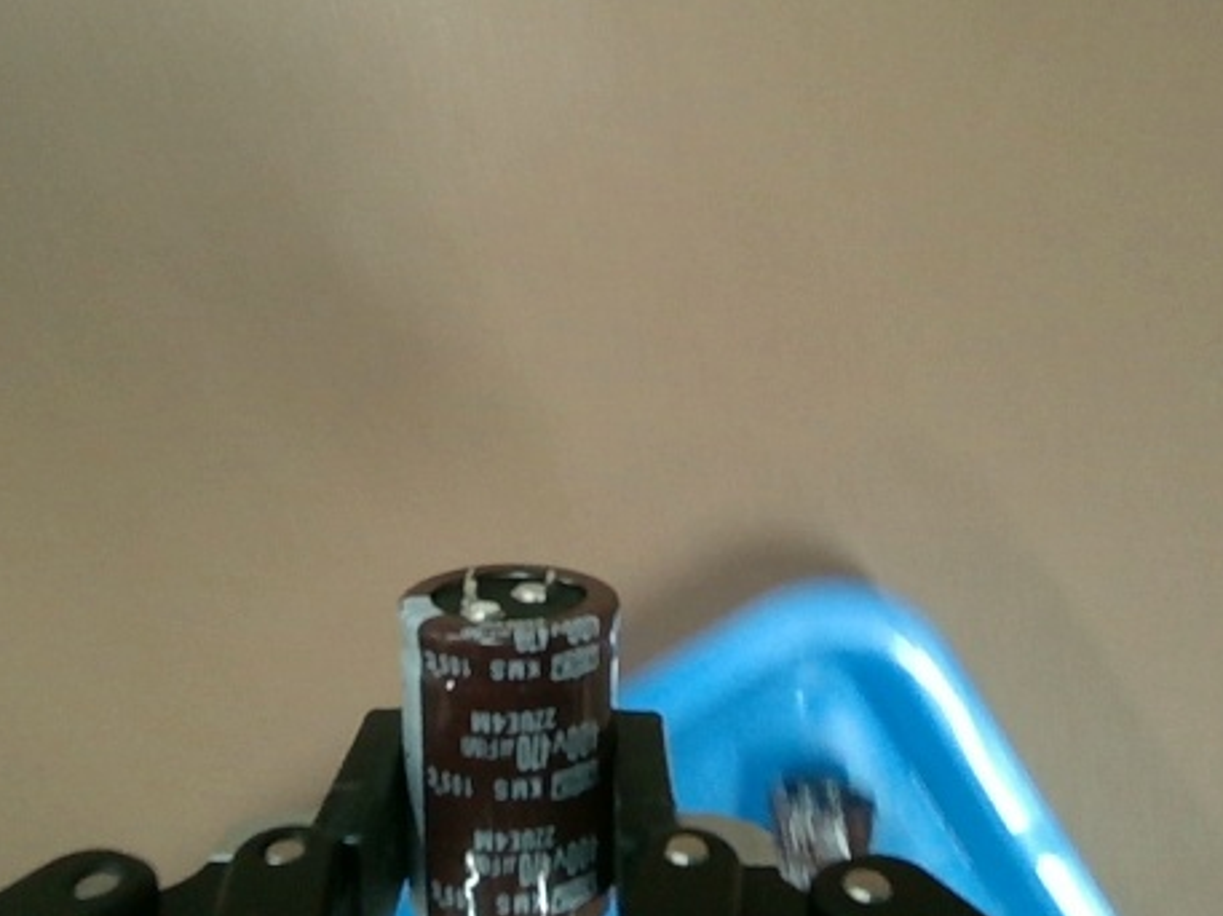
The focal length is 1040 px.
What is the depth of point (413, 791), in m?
0.144
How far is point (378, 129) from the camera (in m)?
0.312
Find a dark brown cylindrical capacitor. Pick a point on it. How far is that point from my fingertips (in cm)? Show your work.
Where the fingertips would meet: at (510, 808), depth ≈ 16.4 cm
Dark brown cylindrical capacitor: at (509, 767), depth ≈ 13.4 cm
Forward = object depth − fingertip depth = 13.4 − 16.4 = -3.0 cm
Right of the fingertips ≈ 0.2 cm
Down from the fingertips ≈ -1.7 cm
Total distance = √(forward² + right² + down²) = √((-3.0)² + 0.2² + (-1.7)²) = 3.5 cm
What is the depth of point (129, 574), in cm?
31.5
